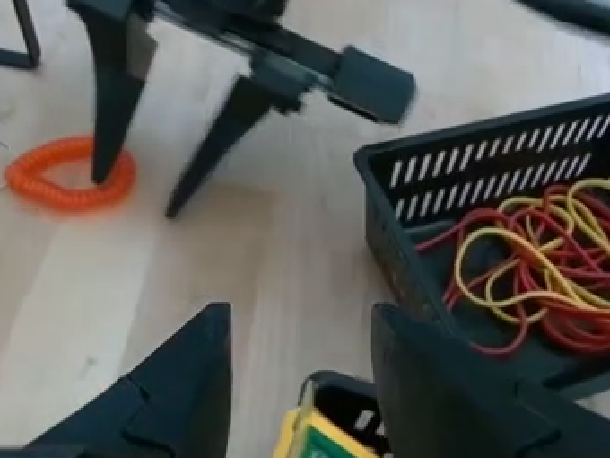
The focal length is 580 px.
How far would my fingertips travel in a straight line to get to the black tray seen at <566, 234> in cm?

About 20.4cm

